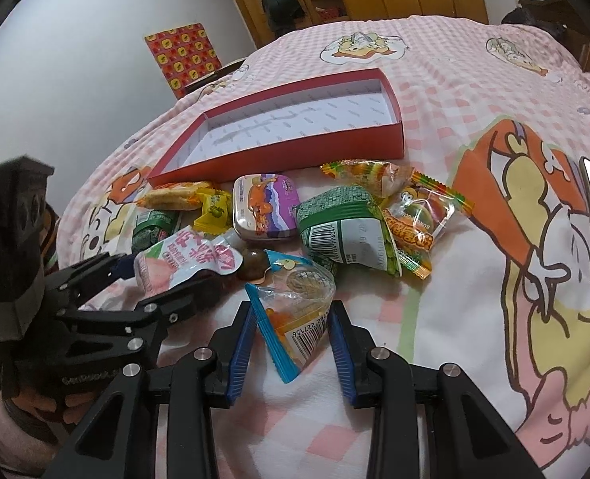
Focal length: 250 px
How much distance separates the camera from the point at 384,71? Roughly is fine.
It's roughly 0.37 m from the lens.
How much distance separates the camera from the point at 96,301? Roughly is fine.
It's roughly 0.19 m from the lens.
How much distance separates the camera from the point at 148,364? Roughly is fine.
It's roughly 0.08 m from the lens.
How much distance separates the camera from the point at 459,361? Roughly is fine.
It's roughly 0.08 m from the lens.
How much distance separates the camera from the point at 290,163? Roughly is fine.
It's roughly 0.20 m from the lens.
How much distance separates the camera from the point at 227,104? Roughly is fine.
It's roughly 0.33 m from the lens.
